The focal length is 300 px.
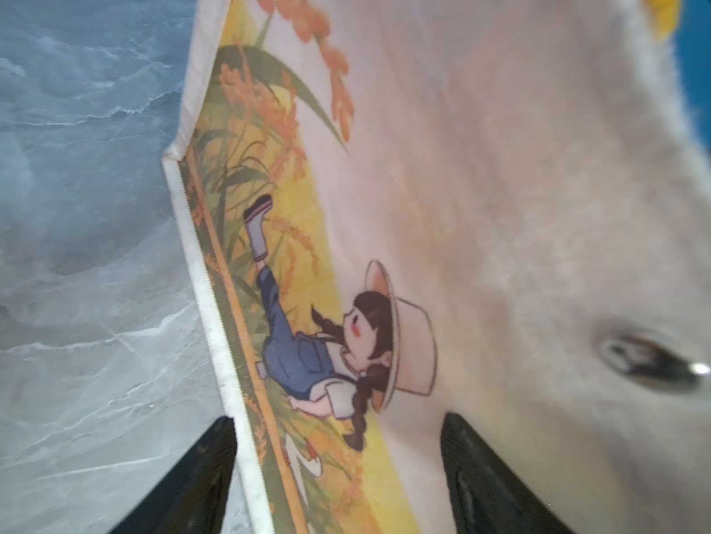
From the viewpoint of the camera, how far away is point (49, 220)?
0.190 metres

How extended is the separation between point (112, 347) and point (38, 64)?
0.199m

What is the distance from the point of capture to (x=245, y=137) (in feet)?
0.476

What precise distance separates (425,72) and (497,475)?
90mm

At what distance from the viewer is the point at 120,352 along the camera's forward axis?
192mm

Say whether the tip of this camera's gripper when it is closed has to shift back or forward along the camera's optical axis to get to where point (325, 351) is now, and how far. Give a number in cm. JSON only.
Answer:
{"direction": "forward", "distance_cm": 4.7}

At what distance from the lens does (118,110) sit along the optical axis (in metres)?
0.215

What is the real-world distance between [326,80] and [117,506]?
0.831ft

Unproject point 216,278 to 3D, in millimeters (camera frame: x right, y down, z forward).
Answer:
(-100, 7, 209)

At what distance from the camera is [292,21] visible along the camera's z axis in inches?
3.96

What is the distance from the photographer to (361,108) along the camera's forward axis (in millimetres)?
89

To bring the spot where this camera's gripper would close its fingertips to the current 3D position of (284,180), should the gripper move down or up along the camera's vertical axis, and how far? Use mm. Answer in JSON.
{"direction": "up", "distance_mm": 85}

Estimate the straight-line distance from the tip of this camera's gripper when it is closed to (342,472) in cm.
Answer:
7.7

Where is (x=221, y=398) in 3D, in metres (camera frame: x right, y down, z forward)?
(-0.096, 0.087, 0.209)

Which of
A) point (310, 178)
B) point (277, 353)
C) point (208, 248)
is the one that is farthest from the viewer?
point (208, 248)

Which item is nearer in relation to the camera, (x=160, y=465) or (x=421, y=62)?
(x=421, y=62)

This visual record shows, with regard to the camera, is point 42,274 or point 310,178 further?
point 42,274

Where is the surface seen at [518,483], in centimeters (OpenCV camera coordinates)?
(3.8, 4.7, 7.2)

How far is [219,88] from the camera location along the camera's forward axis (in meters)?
0.149

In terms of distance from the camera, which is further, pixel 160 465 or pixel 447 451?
pixel 160 465

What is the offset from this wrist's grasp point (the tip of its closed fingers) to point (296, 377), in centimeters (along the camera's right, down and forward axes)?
(-2.9, 0.9, 7.2)

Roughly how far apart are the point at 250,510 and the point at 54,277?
19.6cm

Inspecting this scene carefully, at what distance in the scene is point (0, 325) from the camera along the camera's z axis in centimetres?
17.3

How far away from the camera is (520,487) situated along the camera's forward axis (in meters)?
0.070

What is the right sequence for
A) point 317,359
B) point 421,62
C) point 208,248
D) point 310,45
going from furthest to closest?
point 208,248
point 317,359
point 310,45
point 421,62

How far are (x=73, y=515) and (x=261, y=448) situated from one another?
0.109 meters
